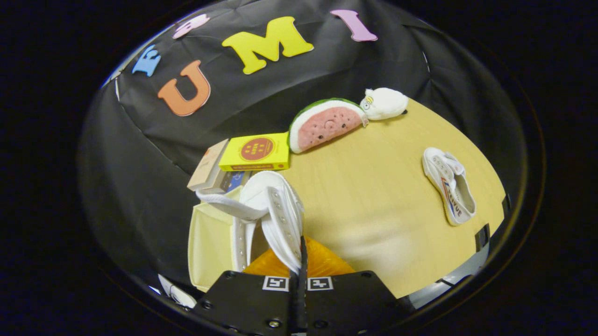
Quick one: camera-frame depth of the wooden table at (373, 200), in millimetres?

Estimated at 338 millimetres.

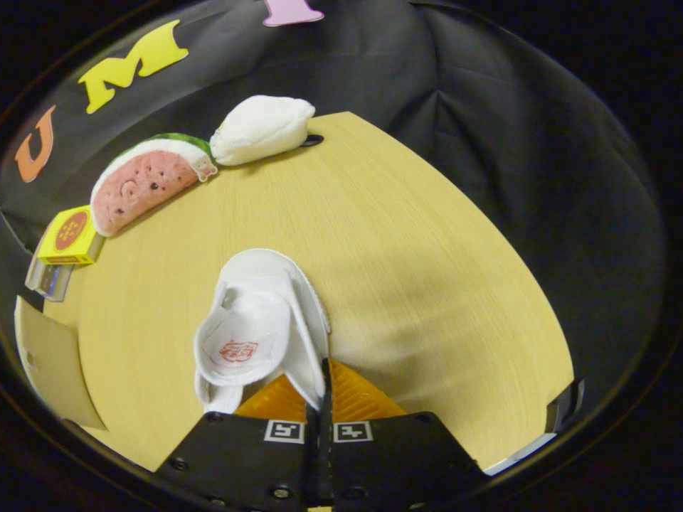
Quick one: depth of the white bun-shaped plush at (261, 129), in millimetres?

Estimated at 287 millimetres.

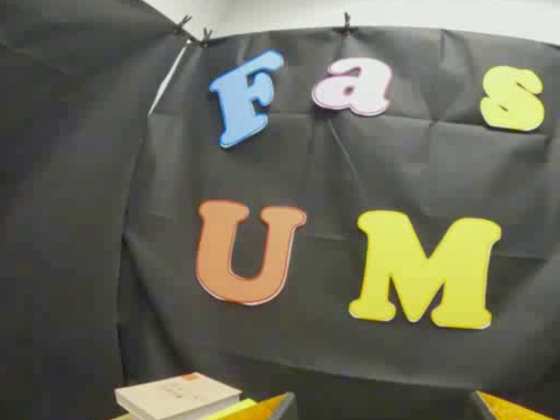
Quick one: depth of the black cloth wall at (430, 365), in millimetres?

Estimated at 717 millimetres.

